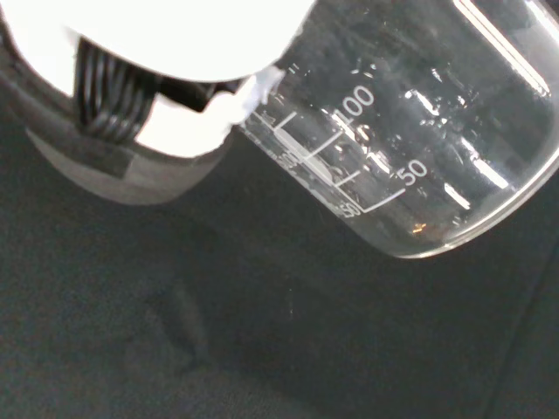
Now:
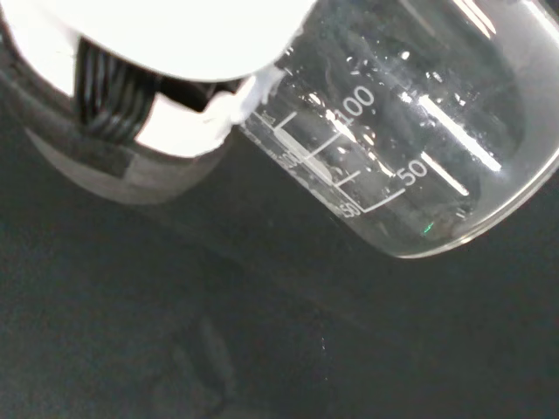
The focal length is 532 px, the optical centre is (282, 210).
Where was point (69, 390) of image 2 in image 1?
[38, 350]
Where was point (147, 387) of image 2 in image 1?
[118, 347]
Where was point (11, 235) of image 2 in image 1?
out of view
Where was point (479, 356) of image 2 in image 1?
[430, 320]
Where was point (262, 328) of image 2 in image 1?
[234, 292]
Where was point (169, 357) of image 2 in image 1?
[140, 319]
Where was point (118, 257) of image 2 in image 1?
[90, 217]
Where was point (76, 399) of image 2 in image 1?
[46, 359]
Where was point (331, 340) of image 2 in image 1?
[298, 304]
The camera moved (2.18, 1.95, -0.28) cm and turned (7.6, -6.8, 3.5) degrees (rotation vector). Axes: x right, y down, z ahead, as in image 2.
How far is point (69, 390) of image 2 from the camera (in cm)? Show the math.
Same point in image 1: (38, 350)
Lens distortion: small
With the camera's turn undone = (38, 350) rotated by (-7.6, 6.8, -3.5) degrees = (113, 433)
Disparity in x = 113 - 69 = 44 px
Pixels from centre = 113 - 282 = -169 px
Depth = (focal length * move right - pixels from centre * move ahead) / disparity = (532 * 2.18 - (-169) * (-0.28)) / 44 = (1159.76 - 47.32) / 44 = 1112.44 / 44 = 25.3 cm
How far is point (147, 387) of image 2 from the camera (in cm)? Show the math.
Same point in image 1: (118, 347)
Lens distortion: small
With the camera's turn undone = (118, 347) rotated by (-7.6, 6.8, -3.5) degrees = (190, 428)
Disparity in x = 190 - 147 = 43 px
Pixels from centre = 190 - 282 = -92 px
Depth = (focal length * move right - pixels from centre * move ahead) / disparity = (532 * 2.18 - (-92) * (-0.28)) / 43 = (1159.76 - 25.76) / 43 = 1134 / 43 = 26.4 cm
